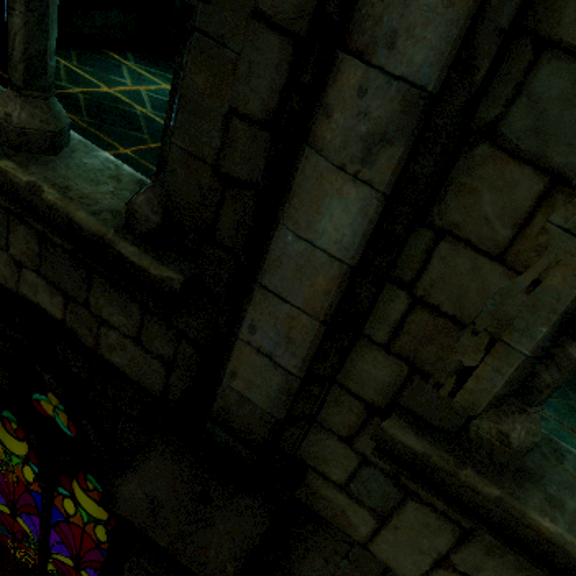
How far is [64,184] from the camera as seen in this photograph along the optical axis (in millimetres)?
2819

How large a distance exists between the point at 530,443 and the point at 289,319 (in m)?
1.14

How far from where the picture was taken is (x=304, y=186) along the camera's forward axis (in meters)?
2.02

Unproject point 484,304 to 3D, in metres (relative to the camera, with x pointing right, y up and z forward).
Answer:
(0.74, -0.08, 1.96)

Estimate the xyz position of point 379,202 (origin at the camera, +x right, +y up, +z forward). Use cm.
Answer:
(32, 28, 190)

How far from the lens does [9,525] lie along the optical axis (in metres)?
6.50

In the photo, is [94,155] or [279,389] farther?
[94,155]

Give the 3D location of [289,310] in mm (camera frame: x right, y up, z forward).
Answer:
(9, -116, 2227)

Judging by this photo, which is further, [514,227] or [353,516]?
[353,516]

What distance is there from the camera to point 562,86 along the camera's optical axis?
167cm

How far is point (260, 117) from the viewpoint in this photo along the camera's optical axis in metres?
2.19

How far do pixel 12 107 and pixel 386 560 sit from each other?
3.04 m

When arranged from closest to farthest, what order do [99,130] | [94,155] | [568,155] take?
[568,155]
[94,155]
[99,130]

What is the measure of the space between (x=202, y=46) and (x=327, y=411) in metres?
1.62

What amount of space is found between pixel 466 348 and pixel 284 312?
0.76 meters

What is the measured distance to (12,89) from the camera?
2.87m

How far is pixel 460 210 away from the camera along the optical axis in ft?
6.27

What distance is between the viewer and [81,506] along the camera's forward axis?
7720 millimetres

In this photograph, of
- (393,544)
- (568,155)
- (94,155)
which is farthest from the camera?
(94,155)

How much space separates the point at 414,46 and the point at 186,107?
3.34ft

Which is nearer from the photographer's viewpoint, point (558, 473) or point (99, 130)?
point (558, 473)

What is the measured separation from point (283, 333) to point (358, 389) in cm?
44

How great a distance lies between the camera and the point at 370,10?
174 centimetres
